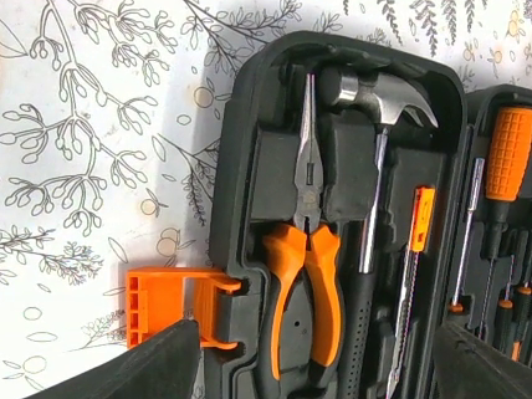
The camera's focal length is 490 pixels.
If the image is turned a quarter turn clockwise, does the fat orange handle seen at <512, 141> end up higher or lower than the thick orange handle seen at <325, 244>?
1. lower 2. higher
1
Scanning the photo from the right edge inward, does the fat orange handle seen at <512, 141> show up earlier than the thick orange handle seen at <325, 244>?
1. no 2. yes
2
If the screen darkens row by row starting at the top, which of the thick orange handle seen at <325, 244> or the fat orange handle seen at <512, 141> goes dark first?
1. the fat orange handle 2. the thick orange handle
1
